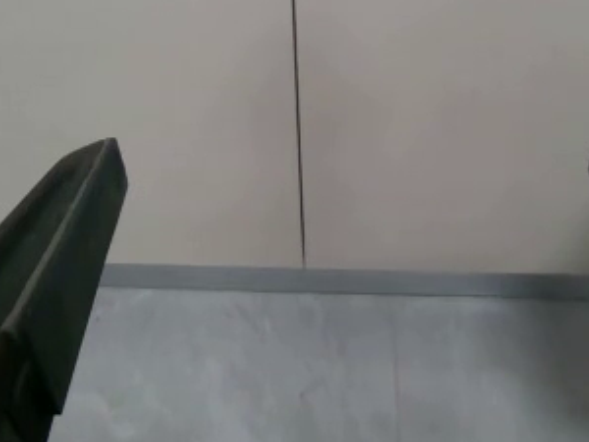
Q1. Please tell me the depth of the spot at <324, 154> as seen from the camera. Round it.
A1. 72 cm

Q2. Please tell me the depth of the spot at <379, 417> as seen from the camera. Round it.
A2. 85 cm

Q3. Please tell me the depth of the spot at <425, 368> as seen from the camera. Round it.
A3. 89 cm

Q4. Please tell me the depth of the spot at <214, 272> as seen from the camera. Round it.
A4. 96 cm

Q5. Please tell me the depth of the spot at <480, 181> as seen from the camera. Round it.
A5. 74 cm

